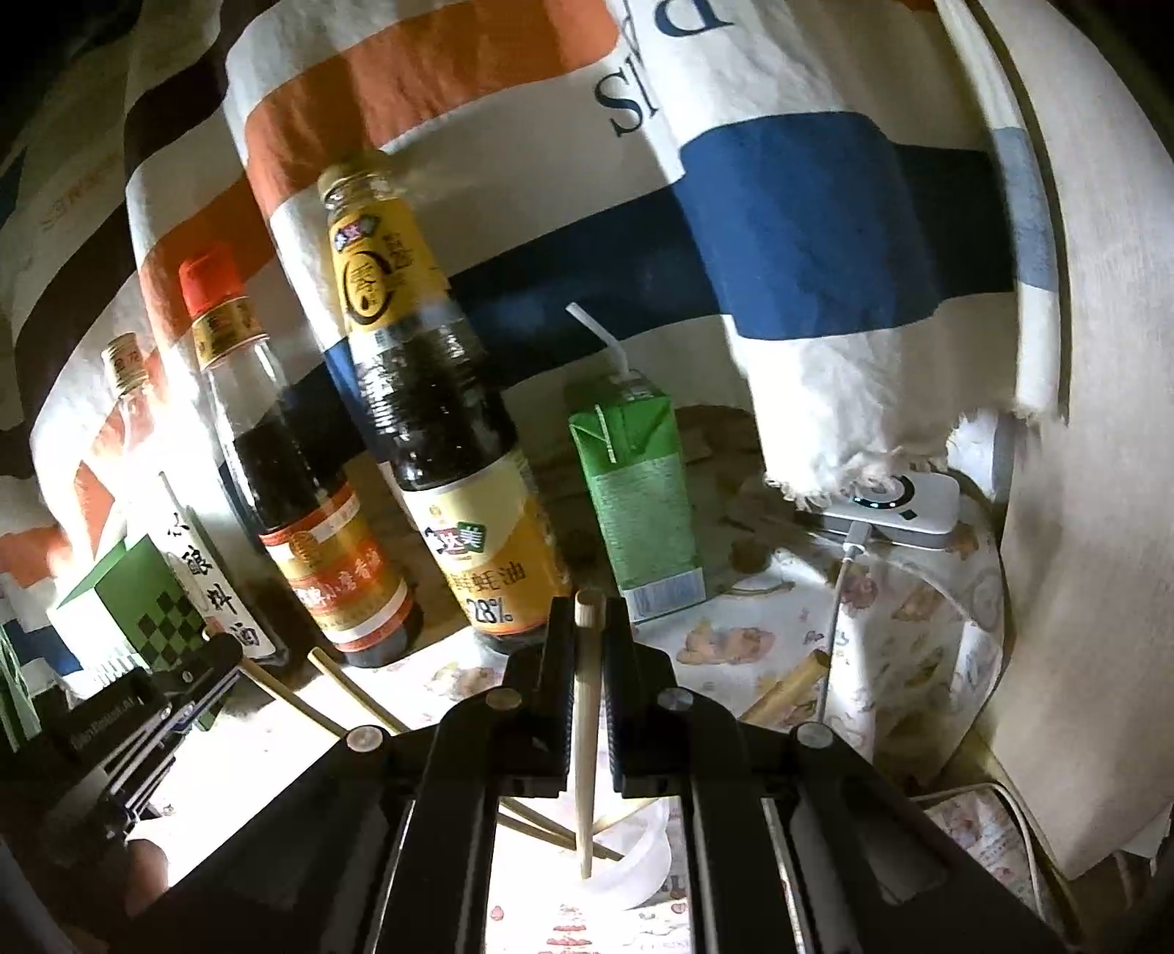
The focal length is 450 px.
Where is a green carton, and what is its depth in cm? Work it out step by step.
Pixel: (621, 419)
Endpoints: (593, 506), (684, 480)
Size in pixels = √((684 - 593)² + (506 - 480)²) = 95 px
Real size ≈ 4.0 cm
Distance from the camera = focal length · real size / size in pixels = 450 · 4.0 / 95 = 18.9 cm
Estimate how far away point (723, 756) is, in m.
0.06
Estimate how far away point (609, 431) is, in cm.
17.6
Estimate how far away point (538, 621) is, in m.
0.21
